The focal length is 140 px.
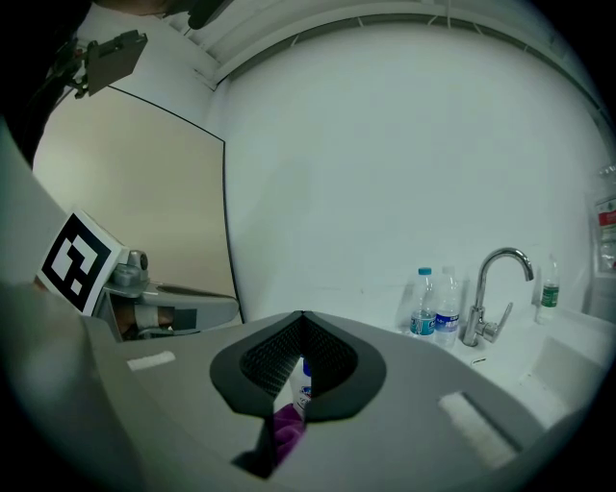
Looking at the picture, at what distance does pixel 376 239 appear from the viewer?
1.319ft

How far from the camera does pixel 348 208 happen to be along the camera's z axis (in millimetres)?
438

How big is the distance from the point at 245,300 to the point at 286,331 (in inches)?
23.54

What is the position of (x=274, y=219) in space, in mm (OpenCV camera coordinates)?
(-129, -91, 545)

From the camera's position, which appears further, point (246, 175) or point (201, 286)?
point (246, 175)

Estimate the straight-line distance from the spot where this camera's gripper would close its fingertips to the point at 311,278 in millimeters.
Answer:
378

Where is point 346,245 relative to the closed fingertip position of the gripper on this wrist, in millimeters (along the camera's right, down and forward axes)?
(126, -46, 331)

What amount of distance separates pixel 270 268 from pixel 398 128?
68.8cm

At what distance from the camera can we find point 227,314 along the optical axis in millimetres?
141

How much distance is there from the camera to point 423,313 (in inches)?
11.06

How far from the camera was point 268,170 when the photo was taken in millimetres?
573

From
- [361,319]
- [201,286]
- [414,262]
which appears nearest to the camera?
[414,262]

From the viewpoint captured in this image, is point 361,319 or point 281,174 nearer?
point 361,319

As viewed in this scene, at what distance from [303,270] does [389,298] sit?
285 millimetres

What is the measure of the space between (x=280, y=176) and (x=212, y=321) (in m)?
0.548

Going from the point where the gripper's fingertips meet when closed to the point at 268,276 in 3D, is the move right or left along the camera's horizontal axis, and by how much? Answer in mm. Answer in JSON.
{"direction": "left", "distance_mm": 149}

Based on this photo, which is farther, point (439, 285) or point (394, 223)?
point (394, 223)

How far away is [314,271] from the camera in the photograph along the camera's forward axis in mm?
475

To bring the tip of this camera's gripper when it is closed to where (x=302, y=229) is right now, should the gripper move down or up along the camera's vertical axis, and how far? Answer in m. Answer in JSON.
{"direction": "up", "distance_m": 0.102}

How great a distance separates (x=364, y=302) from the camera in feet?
1.334

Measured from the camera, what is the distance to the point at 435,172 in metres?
0.330

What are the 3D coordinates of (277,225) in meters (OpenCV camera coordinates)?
(-0.116, -0.068, 0.538)

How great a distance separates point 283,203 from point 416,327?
0.564m

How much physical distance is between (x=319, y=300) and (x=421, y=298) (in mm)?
314

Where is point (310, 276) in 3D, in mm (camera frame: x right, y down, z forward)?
(7, 111, 480)

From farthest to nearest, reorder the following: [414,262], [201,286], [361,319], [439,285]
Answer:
[201,286] > [361,319] > [414,262] > [439,285]

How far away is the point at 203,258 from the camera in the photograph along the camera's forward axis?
0.510 meters
